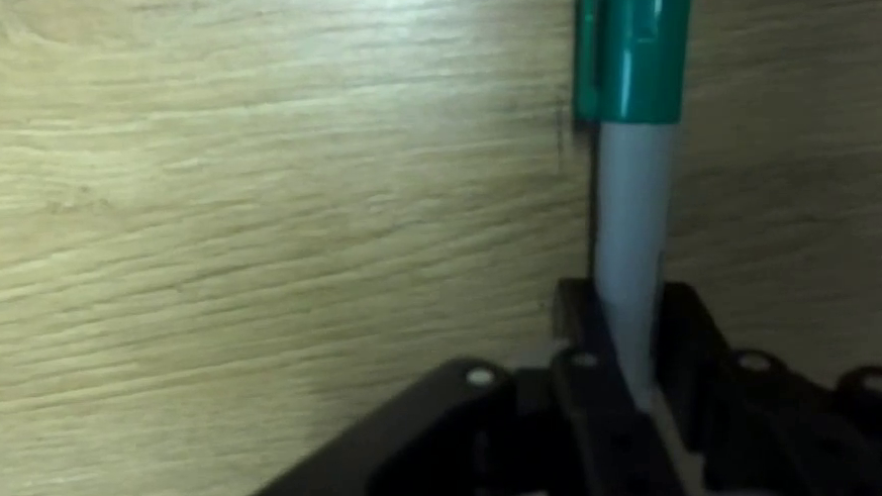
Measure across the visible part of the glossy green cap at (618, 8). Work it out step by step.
Actual size ≈ 2.3 cm
Edges: (578, 6), (689, 12)
Size in pixels = √((689 − 578)² + (12 − 6)²) = 111 px
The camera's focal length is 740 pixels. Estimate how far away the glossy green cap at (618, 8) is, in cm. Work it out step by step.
Distance from the camera = focal length × actual size ÷ size in pixels = 740 × 2.3 ÷ 111 = 15.3 cm
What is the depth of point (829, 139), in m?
0.185
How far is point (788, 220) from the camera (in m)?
0.189
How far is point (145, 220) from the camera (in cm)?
17.8
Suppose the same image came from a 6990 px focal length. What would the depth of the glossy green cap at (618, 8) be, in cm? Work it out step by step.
Distance from the camera = focal length × actual size ÷ size in pixels = 6990 × 2.3 ÷ 111 = 144.8 cm
